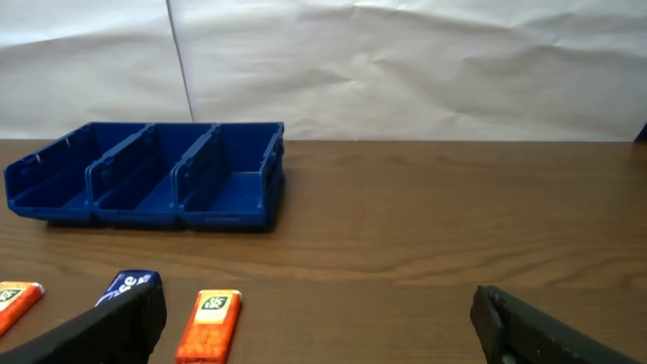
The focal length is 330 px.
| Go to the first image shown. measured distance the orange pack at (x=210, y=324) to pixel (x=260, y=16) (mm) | 435 |
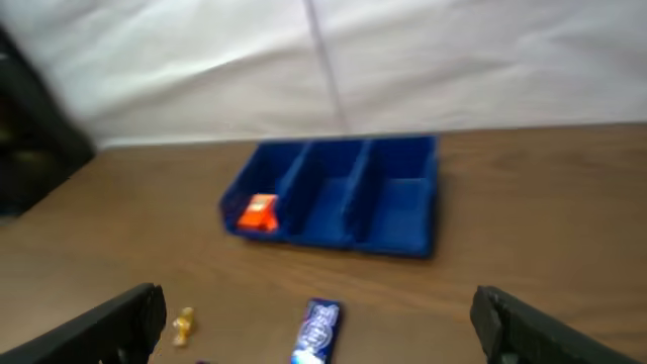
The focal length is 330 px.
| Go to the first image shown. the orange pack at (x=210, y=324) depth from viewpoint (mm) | 265 |
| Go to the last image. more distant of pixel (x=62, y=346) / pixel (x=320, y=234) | pixel (x=320, y=234) |
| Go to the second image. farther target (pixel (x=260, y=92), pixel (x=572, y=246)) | pixel (x=260, y=92) |
